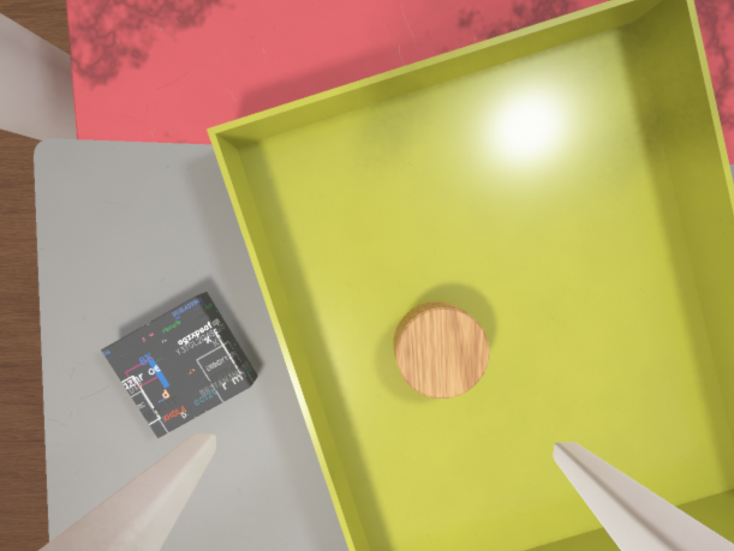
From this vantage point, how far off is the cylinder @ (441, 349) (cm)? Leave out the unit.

27.2

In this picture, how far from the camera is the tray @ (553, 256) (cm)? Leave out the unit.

29.3

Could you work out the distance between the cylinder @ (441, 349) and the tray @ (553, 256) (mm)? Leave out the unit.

95

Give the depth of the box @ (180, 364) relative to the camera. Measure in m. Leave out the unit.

0.277

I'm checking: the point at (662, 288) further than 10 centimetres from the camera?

Yes.

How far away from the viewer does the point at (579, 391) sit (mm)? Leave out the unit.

302

